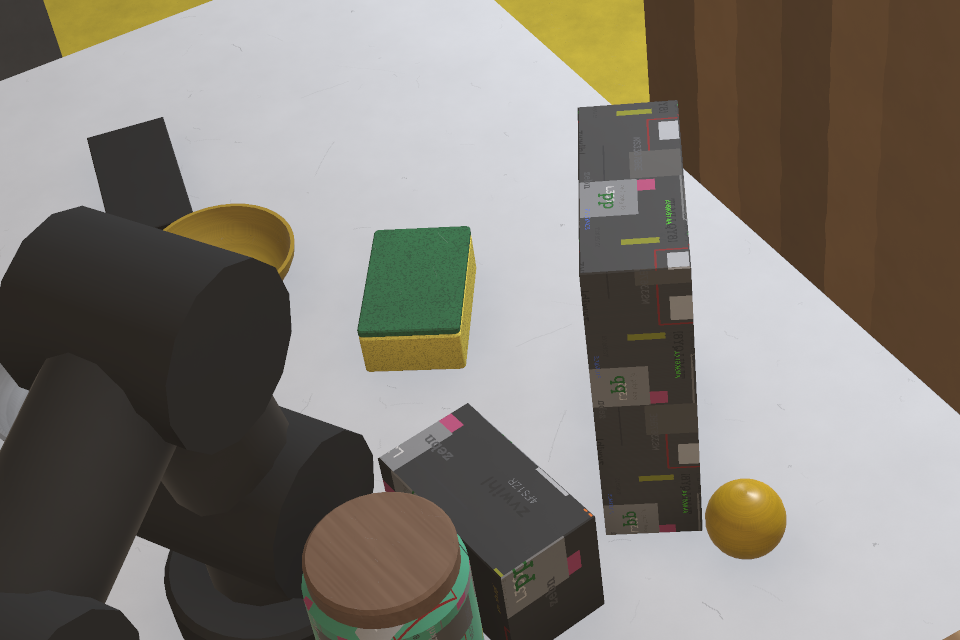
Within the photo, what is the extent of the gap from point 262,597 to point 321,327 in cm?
27.5

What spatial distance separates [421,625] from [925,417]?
390 mm

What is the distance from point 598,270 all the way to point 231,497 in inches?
9.06

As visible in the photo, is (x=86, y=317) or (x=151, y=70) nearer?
(x=86, y=317)

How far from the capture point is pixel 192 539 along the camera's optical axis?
93.9 cm

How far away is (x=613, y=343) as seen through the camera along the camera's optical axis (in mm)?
926

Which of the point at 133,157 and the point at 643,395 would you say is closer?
the point at 643,395

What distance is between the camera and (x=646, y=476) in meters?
0.999

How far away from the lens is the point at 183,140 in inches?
54.80

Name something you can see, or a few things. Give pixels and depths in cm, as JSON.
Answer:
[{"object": "box", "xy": [505, 525], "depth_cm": 94.8}]

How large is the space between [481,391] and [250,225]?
0.806 ft

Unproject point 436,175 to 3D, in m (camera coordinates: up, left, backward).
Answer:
(0.112, 0.034, -1.318)

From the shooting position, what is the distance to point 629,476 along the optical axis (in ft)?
3.279

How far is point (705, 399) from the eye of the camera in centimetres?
111.1

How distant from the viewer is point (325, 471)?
93.4 cm

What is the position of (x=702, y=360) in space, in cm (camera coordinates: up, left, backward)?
(-2.7, -14.9, -113.7)

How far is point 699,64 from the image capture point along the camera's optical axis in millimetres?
1761

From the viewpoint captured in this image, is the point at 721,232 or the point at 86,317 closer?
the point at 86,317
